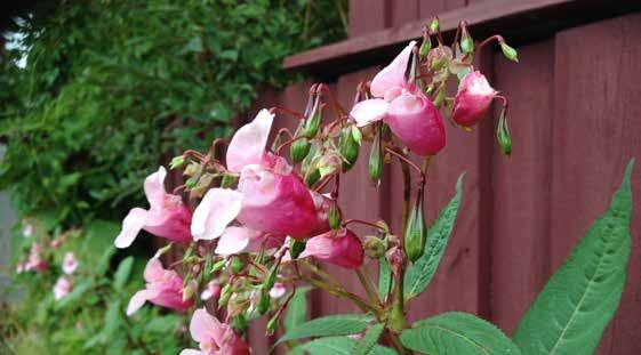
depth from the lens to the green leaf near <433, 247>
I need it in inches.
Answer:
14.1
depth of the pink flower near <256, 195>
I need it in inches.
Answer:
10.9
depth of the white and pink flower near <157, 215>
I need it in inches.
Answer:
13.0
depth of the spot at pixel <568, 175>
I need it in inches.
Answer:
18.5
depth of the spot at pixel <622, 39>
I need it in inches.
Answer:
17.3
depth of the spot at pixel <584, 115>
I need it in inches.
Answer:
18.1
